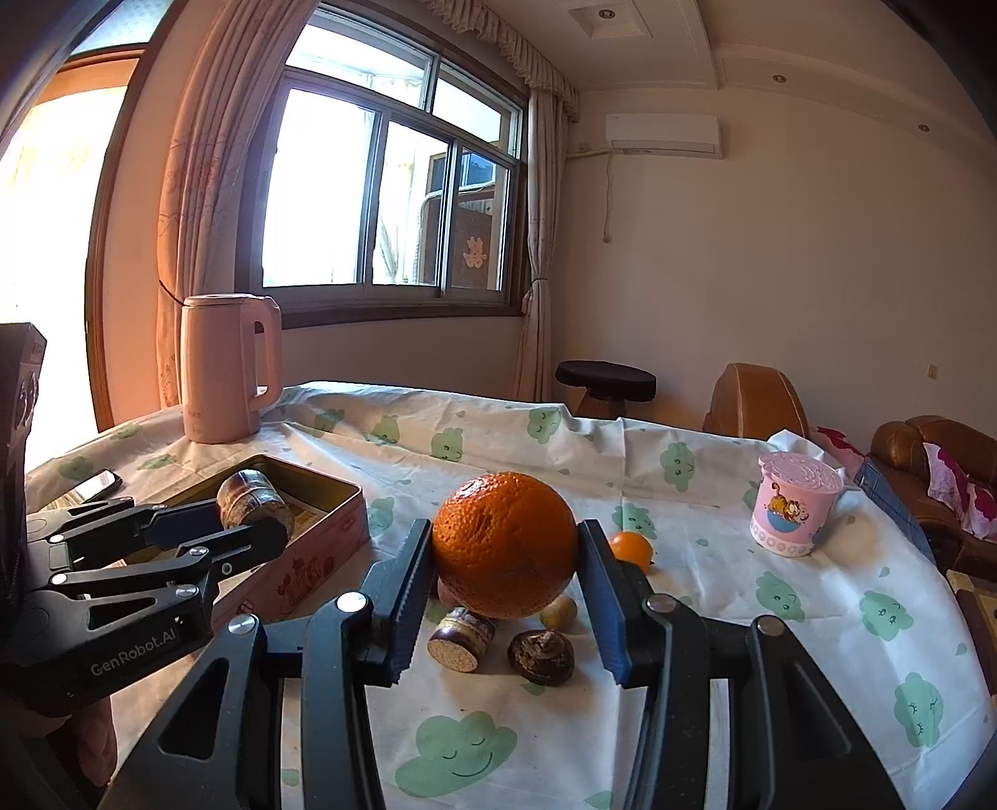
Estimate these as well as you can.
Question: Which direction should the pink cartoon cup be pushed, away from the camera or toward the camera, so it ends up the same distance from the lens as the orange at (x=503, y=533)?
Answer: toward the camera

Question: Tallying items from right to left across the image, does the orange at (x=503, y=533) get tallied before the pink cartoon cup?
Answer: no

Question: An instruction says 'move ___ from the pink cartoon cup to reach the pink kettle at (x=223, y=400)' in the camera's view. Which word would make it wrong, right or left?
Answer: right

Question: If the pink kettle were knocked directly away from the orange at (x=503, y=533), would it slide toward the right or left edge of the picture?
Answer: left

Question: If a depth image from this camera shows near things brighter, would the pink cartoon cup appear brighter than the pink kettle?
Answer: yes

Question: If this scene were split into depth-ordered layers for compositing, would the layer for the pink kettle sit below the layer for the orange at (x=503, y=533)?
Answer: yes

